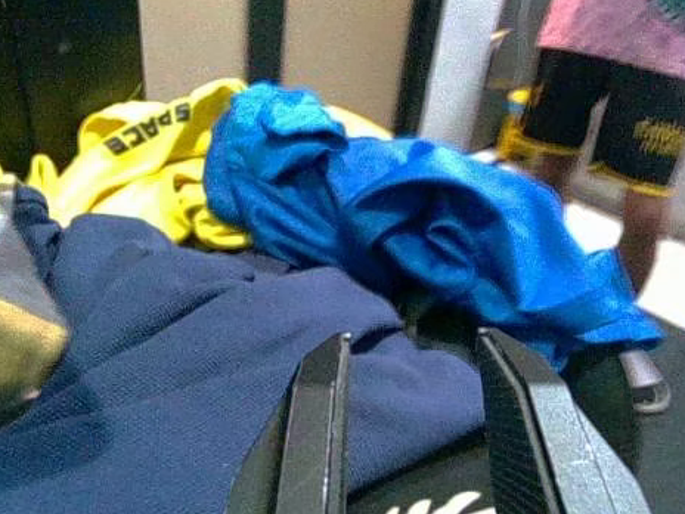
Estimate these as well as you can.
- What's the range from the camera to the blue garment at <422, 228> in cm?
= 33.6
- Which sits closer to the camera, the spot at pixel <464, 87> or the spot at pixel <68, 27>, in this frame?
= spot at pixel <68, 27>
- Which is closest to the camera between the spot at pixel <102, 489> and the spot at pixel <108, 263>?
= spot at pixel <102, 489>
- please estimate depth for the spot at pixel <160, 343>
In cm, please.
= 18.7
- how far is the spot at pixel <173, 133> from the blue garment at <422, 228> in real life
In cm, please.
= 19.9
